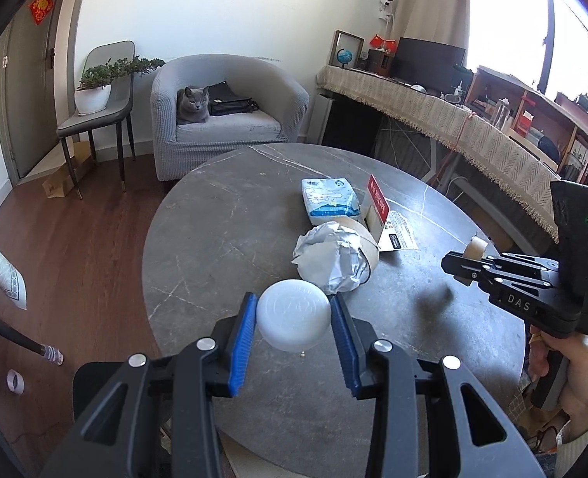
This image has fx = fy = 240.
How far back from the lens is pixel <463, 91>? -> Depth: 0.809 m.
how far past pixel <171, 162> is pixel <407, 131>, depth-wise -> Roughly 0.482 m.
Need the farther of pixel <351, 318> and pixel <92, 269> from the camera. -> Pixel <92, 269> is the farther one.
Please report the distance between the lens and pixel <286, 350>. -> I'd say 0.112 m.
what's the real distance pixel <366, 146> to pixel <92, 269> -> Somewhere around 1.847 m.
